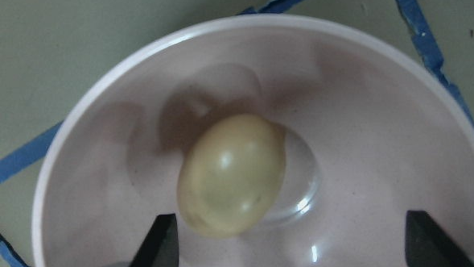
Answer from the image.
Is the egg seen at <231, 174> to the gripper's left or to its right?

Compared with the jaws, the egg seen at <231, 174> is off to the left.

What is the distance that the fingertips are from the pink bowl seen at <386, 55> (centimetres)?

Straight-line range from the fingertips to the pink bowl seen at <386, 55>: 8.2 cm.

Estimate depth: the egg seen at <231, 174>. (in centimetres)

The depth of the egg seen at <231, 174> is 15.6 cm.

